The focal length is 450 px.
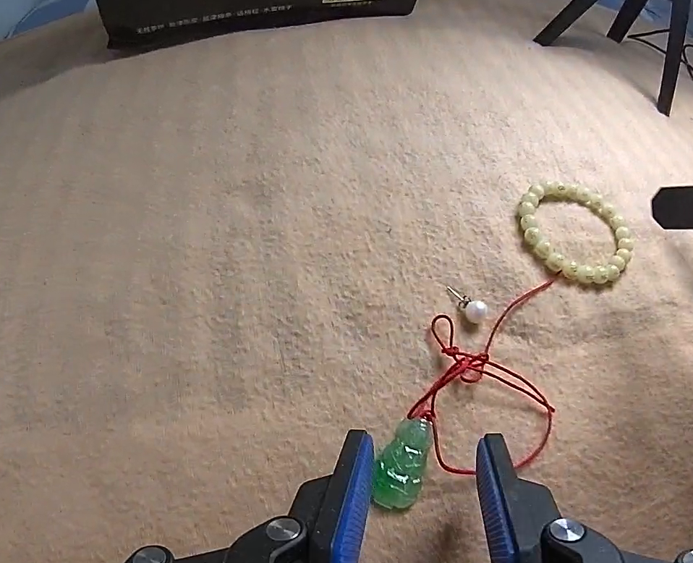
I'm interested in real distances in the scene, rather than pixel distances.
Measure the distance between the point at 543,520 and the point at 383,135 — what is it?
0.184m

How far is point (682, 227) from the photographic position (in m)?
0.144

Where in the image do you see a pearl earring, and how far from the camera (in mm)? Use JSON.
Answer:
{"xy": [473, 311], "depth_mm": 155}

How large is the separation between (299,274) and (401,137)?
9.3 cm

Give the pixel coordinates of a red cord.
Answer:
(485, 367)

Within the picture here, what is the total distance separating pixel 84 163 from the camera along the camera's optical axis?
7.71 inches

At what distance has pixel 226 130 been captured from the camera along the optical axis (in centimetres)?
20.9

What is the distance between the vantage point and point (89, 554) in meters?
0.104

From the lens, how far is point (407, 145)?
20.8 centimetres

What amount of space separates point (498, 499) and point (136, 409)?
115 millimetres

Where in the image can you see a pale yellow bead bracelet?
(573,235)

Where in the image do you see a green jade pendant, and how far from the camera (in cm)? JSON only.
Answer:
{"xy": [401, 476], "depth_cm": 12.3}

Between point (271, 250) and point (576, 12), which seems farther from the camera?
point (576, 12)

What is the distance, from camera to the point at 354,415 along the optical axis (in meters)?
0.135

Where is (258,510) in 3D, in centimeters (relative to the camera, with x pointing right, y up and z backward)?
(-2.8, -6.6, -11.7)

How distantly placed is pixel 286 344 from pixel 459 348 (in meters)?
0.060

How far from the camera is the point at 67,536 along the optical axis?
10.6 centimetres

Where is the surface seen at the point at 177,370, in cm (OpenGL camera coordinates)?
(-5.8, -2.8, -14.1)

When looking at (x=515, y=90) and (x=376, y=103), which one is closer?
(x=376, y=103)

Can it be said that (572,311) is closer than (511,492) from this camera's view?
No

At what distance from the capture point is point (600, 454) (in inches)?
5.02
